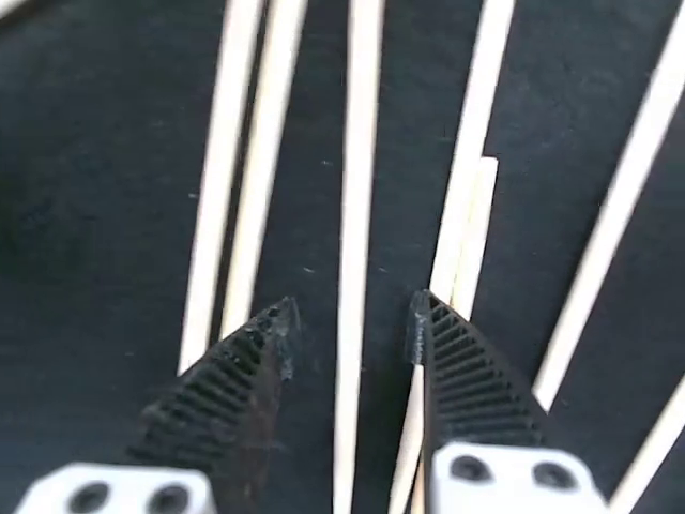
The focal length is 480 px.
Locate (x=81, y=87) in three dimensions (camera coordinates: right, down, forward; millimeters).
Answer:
(-56, -36, 108)

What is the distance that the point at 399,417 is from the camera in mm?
135

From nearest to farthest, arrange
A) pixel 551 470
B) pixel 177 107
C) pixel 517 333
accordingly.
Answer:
1. pixel 551 470
2. pixel 177 107
3. pixel 517 333

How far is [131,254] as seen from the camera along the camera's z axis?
0.387ft

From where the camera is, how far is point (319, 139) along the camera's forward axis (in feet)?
0.374

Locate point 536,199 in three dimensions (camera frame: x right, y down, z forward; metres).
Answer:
(0.050, -0.013, 0.122)

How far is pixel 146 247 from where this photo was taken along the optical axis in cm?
11.8

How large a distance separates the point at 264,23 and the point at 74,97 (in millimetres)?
45

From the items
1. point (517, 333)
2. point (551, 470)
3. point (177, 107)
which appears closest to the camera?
point (551, 470)

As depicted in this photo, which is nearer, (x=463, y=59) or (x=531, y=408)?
(x=531, y=408)

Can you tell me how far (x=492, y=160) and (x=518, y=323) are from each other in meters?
0.045

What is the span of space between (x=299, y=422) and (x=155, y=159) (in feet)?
0.256

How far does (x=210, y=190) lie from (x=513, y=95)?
0.075m

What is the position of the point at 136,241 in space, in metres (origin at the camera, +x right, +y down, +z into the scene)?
(-0.048, -0.002, 0.117)

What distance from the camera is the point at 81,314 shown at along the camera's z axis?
12.1cm

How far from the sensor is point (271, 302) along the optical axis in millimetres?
124

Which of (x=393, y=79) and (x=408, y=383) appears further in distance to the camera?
(x=408, y=383)

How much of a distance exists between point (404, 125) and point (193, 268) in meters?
0.061

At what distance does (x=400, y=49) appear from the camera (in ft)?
0.361

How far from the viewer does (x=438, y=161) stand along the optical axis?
11.7 cm

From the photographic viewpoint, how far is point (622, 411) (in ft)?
0.459

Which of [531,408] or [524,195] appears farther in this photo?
[524,195]

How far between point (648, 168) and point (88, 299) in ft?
0.467
